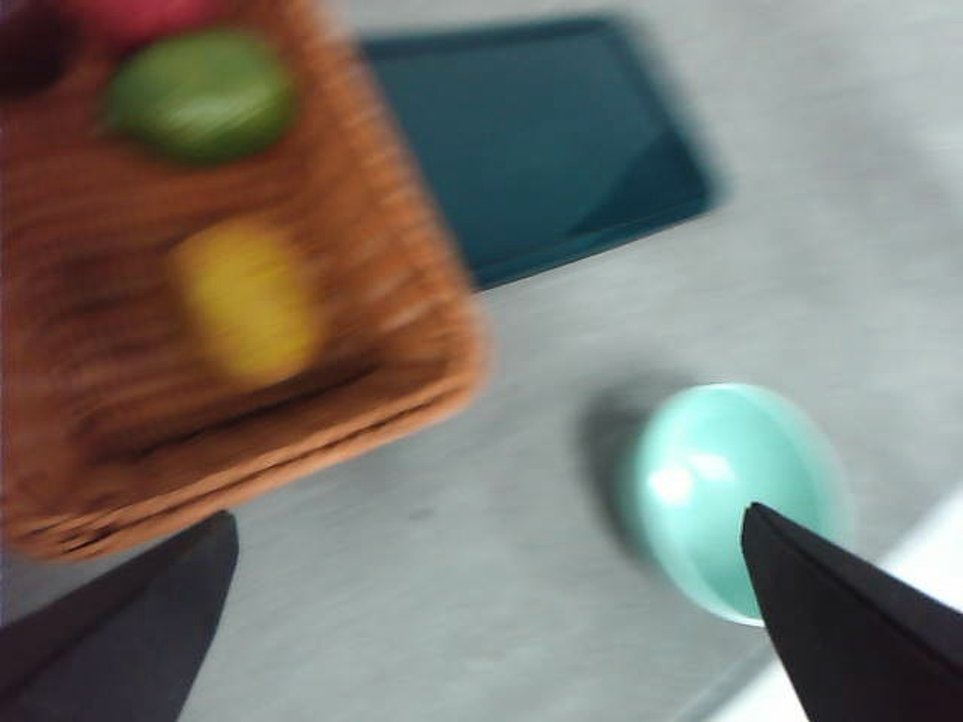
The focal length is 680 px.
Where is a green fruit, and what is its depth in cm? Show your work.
Location: (205, 97)
Endpoints: (105, 118), (291, 80)
Size in the image = √((291 − 105)² + (118 − 80)²) = 190 px
Physical size ≈ 8.1 cm
Depth = focal length × physical size / size in the image = 680 × 8.1 / 190 = 29.0 cm
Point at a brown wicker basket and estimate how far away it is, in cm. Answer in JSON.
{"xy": [128, 444], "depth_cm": 28.2}
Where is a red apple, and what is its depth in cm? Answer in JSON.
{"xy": [122, 30], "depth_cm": 29.5}
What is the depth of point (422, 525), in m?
0.330
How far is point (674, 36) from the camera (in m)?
0.527
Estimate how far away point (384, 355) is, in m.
0.330
